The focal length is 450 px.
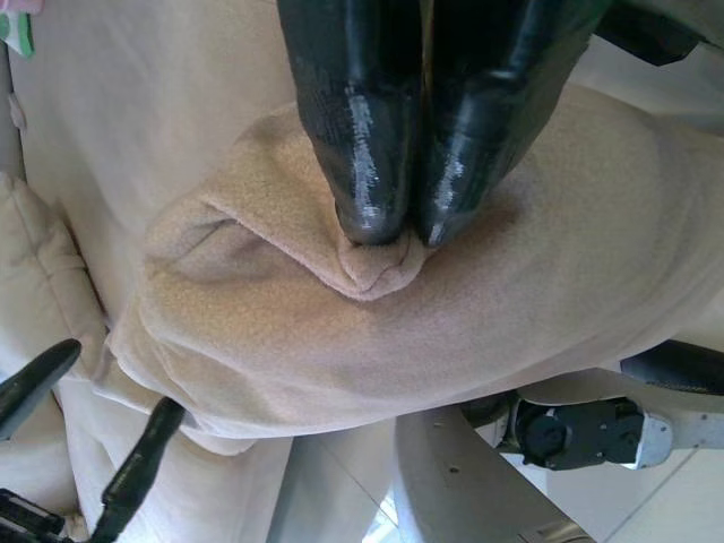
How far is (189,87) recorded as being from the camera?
401 millimetres

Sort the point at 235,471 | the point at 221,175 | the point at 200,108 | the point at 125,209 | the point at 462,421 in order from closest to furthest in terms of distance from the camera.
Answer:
1. the point at 221,175
2. the point at 462,421
3. the point at 200,108
4. the point at 125,209
5. the point at 235,471

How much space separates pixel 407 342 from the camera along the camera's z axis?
0.380 feet

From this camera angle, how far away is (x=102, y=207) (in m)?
0.58

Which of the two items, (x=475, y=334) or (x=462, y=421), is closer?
(x=475, y=334)

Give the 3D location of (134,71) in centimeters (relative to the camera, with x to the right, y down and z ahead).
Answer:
(-22.7, -20.5, 44.1)

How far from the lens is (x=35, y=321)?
1.952 ft

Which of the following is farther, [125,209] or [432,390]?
[125,209]

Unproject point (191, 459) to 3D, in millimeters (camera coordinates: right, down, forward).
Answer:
(-263, 268, 684)

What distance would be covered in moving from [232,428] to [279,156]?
148 millimetres

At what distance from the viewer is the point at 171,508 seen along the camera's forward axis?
0.77 m

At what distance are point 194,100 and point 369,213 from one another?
1.295 ft

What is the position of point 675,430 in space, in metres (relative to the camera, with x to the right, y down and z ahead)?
(0.237, 0.113, 0.348)

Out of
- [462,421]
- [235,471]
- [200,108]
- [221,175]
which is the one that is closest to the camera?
[221,175]

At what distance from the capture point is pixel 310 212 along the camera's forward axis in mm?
99

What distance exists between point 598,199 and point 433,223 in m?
0.06

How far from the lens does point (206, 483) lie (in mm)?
713

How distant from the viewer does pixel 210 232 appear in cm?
11.7

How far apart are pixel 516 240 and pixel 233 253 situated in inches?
2.75

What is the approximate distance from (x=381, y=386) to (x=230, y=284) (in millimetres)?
52

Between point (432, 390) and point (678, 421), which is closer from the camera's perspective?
point (432, 390)

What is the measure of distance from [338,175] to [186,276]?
76mm

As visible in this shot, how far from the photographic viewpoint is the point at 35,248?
604mm
